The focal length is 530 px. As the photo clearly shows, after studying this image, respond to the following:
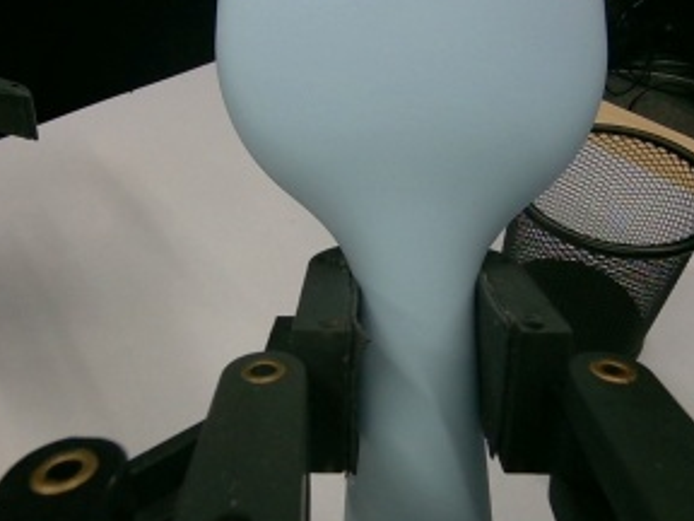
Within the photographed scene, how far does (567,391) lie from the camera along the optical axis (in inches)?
2.70

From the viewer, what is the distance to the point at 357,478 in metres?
0.092

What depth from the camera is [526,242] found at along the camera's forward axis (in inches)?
8.89

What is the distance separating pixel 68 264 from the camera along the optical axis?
0.345 meters

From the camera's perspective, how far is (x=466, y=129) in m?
0.073

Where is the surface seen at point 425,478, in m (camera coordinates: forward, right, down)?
(0.086, 0.013, 0.036)

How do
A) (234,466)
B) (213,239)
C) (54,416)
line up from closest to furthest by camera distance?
1. (234,466)
2. (54,416)
3. (213,239)

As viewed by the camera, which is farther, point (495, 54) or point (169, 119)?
point (169, 119)

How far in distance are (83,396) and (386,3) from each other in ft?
0.893

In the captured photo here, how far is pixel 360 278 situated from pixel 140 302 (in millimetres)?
264

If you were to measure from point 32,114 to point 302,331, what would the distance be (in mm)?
239

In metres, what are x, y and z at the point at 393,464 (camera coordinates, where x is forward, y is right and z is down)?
(0.087, 0.008, 0.034)

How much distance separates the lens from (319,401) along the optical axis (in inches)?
2.94

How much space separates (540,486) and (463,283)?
0.188 metres

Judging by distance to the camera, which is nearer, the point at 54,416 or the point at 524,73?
the point at 524,73

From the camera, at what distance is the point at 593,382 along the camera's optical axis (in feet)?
0.216

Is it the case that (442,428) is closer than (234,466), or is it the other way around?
(234,466)

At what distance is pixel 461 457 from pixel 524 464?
0.042 feet

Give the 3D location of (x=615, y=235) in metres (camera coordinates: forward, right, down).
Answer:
(0.274, 0.144, -0.013)

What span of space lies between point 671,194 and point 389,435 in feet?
0.703

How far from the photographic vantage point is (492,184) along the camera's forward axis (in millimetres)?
77

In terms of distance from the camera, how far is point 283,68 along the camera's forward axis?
0.242ft

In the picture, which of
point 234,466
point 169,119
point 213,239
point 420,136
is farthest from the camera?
point 169,119
